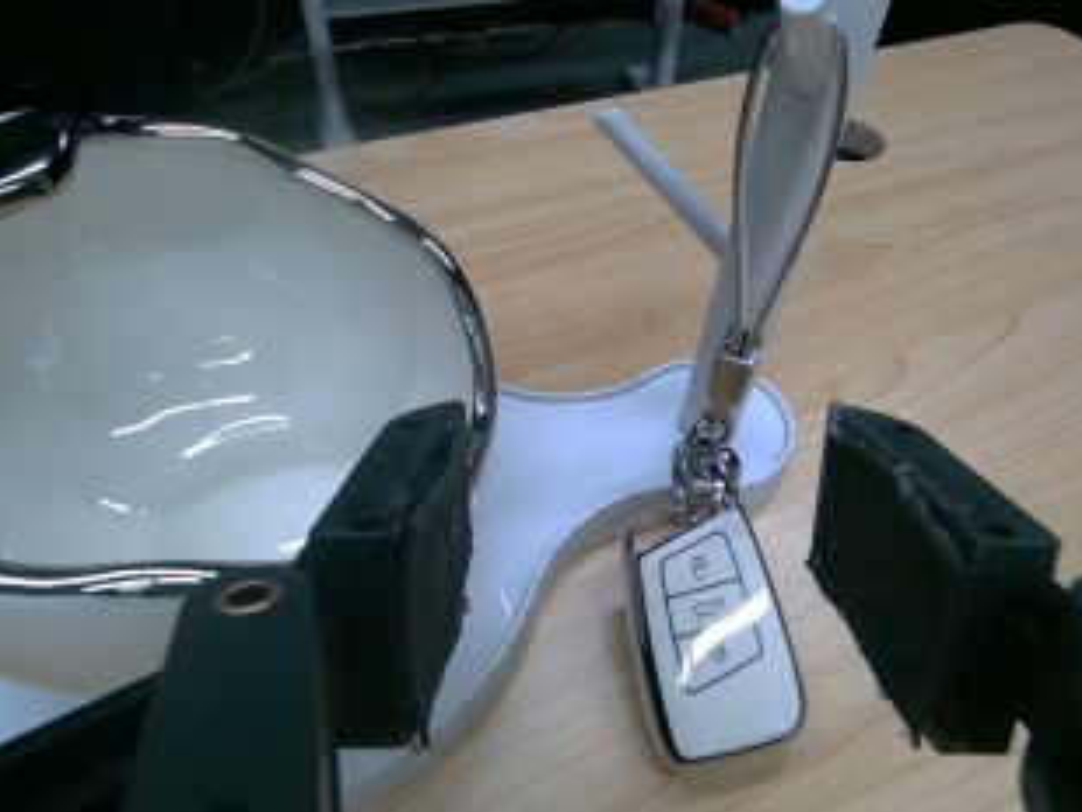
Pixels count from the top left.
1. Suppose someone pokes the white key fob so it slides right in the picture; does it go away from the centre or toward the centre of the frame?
Away from the centre
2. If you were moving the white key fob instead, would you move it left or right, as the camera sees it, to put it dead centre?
Left
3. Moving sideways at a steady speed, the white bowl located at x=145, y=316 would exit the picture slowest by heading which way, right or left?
Right
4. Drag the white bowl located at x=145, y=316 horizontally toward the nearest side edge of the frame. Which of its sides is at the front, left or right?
Left
